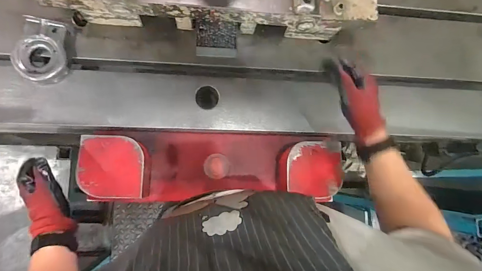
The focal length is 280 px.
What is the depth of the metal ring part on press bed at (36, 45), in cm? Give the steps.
Edges: (39, 17), (39, 83)
True span: about 13.0 cm
Apparent span = 83 - 17 = 66 px
Distance = focal length * true span / apparent span = 280 * 13.0 / 66 = 55.2 cm
